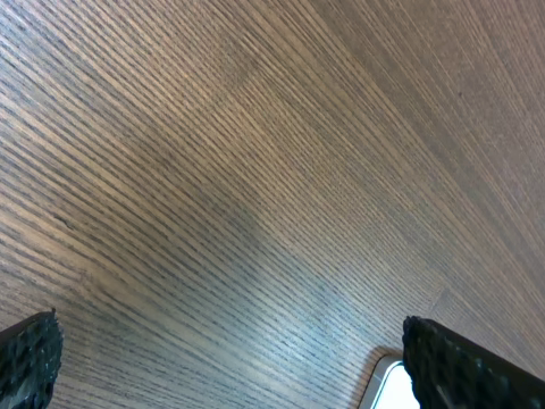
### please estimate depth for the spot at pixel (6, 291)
10.4 cm

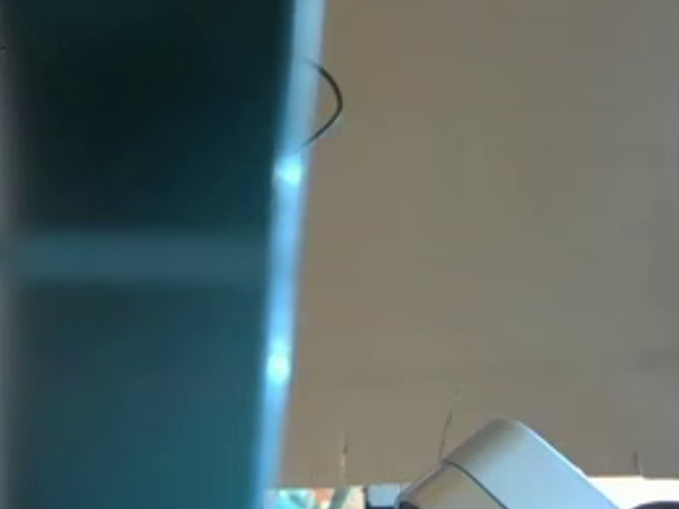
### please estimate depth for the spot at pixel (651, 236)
99.5 cm

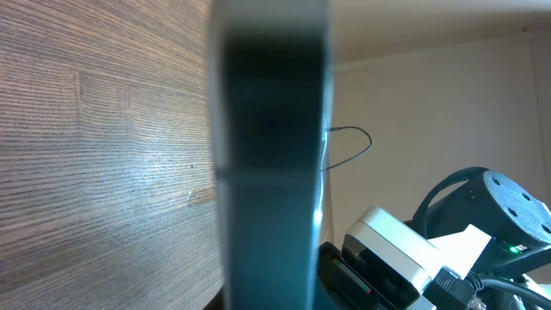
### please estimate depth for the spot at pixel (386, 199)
94.7 cm

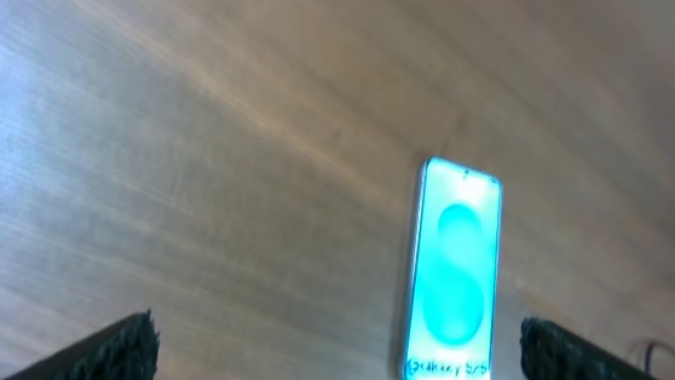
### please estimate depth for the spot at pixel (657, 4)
42.9 cm

